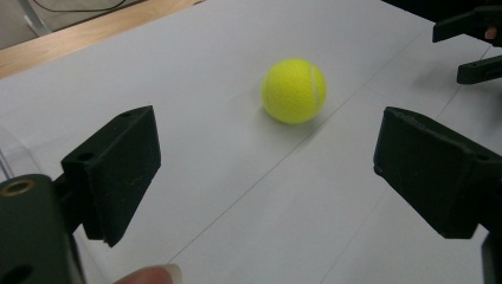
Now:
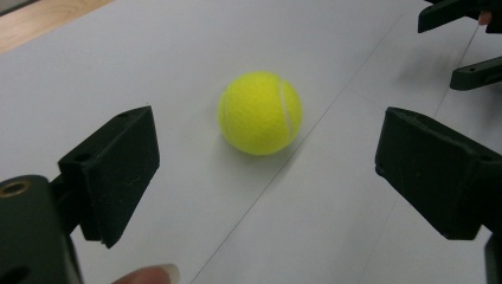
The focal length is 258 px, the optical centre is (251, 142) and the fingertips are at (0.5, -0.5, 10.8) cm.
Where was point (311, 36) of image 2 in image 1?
[339, 44]
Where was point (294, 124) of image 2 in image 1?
[320, 97]
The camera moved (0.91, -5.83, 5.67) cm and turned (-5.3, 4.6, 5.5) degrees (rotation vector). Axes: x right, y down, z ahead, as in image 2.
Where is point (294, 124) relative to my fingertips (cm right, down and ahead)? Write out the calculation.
In image 1: (320, 97)
Lens distortion: small
Corrected for the turn = (320, 97) rotated by (5.3, -4.6, -5.5) degrees = (294, 67)
Parallax in y = 67 - 124 = -57 px
Pixels from centre = 67 - 142 = -75 px
Depth = (focal length · move down - pixels from centre · move ahead) / parallax = (258 · (-5.83) - (-75) · 5.67) / (-57) = (-1504.14 - (-425.25)) / (-57) = -1078.89 / (-57) = 18.9 cm
Right of the camera = (x - centre x) · depth / focal length = (294 - 251) · 18.9 / 258 = 3.1 cm
Down from the camera = (y - centre y) · depth / focal length = (124 - 142) · 18.9 / 258 = -1.3 cm
Offset = (right, down, depth) - fingertips = (3.1, -1.3, 18.9) - (0.5, -0.5, 10.8) = (2.6, -0.8, 8.1) cm
Between the fingers? no
